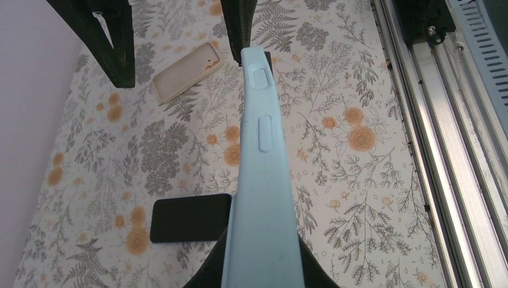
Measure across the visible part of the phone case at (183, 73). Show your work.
True span ≈ 15.4 cm
Opposite edges: (156, 92), (217, 52)
Apparent span = sqrt((217 - 156)^2 + (92 - 52)^2) = 73 px
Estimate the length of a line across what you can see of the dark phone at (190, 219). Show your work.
True span ≈ 6.8 cm
Opposite edges: (189, 197), (191, 240)
Apparent span = sqrt((191 - 189)^2 + (240 - 197)^2) = 43 px
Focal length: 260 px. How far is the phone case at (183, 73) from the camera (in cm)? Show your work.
Depth = focal length * true span / apparent span = 260 * 15.4 / 73 = 54.8 cm
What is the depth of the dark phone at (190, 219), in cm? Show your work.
Depth = focal length * true span / apparent span = 260 * 6.8 / 43 = 41.1 cm
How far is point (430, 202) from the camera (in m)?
0.338
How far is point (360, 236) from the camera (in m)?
0.347
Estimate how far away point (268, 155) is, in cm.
7.6
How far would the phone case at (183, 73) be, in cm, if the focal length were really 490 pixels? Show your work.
Depth = focal length * true span / apparent span = 490 * 15.4 / 73 = 103.4 cm
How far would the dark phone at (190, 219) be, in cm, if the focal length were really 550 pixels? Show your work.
Depth = focal length * true span / apparent span = 550 * 6.8 / 43 = 87.0 cm
